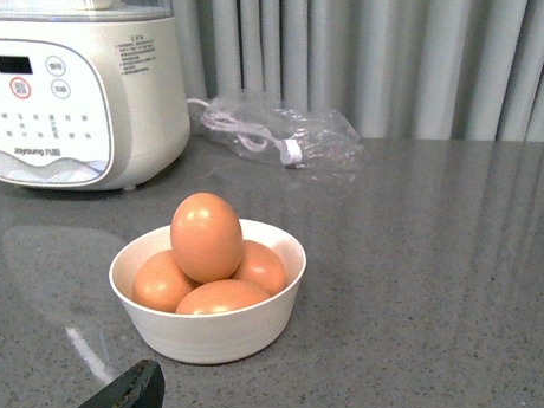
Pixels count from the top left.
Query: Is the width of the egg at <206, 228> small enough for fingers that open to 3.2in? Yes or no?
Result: Yes.
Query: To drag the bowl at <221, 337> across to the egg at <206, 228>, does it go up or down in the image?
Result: up
